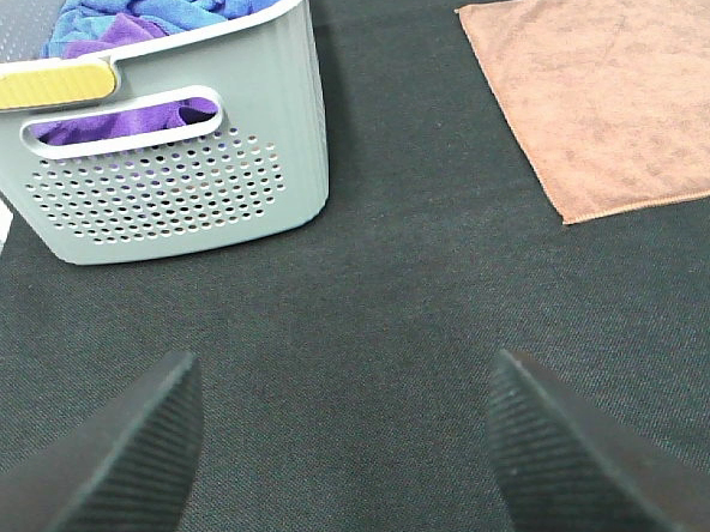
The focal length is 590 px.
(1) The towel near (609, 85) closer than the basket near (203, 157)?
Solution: No
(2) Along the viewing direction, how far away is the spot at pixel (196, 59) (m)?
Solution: 0.330 m
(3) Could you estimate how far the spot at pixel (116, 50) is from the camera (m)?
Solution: 0.318 m
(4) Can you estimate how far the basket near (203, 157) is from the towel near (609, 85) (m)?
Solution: 0.390 m
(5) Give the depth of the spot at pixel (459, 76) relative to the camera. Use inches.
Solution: 23.0 in
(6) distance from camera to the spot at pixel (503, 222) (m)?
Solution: 0.465 m
